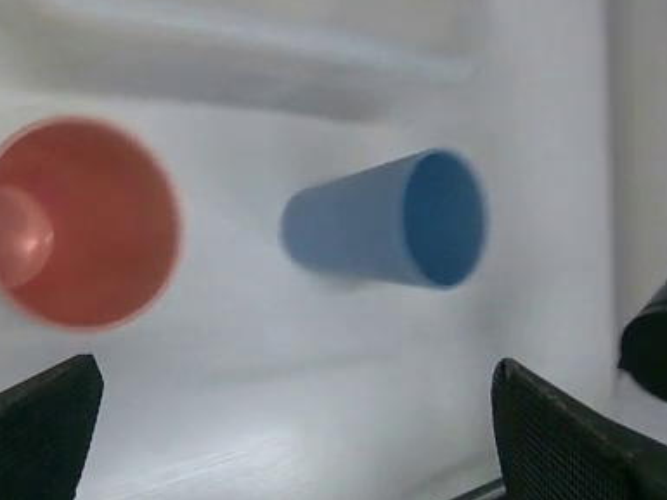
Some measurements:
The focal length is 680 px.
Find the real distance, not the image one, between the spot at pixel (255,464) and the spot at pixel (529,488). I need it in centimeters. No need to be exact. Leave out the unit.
39
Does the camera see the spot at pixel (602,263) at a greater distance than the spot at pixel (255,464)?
Yes.
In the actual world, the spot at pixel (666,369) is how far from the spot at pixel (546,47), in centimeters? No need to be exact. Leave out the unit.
47
